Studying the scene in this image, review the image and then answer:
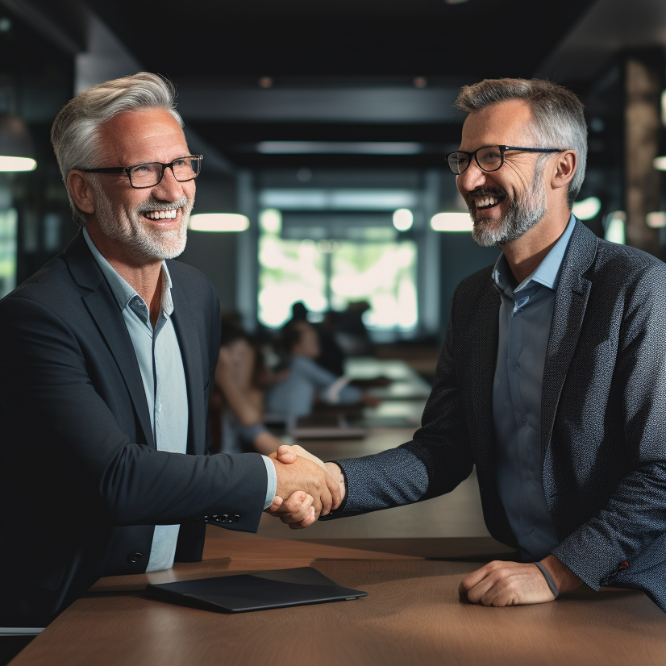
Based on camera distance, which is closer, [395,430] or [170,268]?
[170,268]

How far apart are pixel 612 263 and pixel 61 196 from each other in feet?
17.0

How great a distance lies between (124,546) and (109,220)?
25.7 inches

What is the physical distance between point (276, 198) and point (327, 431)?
15423 mm

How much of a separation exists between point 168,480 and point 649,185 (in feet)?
19.2

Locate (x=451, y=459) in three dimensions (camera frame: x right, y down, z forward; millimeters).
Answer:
(256, 275, 1922)

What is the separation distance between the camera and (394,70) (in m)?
7.61

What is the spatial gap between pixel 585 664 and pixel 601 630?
15cm

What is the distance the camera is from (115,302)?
5.49 ft

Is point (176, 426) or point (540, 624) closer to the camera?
point (540, 624)

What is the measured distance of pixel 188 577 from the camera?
5.02ft

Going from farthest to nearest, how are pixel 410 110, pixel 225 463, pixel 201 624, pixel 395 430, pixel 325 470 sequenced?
pixel 410 110 > pixel 395 430 > pixel 325 470 > pixel 225 463 > pixel 201 624

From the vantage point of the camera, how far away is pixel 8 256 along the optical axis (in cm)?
535

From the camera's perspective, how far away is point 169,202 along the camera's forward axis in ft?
5.98

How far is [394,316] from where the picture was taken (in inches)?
748

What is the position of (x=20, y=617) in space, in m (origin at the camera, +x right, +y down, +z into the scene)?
(-0.54, 0.49, 1.53)

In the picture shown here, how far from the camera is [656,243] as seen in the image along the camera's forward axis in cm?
646

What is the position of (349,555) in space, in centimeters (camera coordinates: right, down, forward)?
(3, 43, 173)

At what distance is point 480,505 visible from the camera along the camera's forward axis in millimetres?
2480

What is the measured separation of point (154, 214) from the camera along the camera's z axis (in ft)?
5.89

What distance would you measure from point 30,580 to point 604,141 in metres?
6.74

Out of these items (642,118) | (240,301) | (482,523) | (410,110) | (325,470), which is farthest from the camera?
(240,301)

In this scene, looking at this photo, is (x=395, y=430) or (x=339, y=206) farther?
(x=339, y=206)
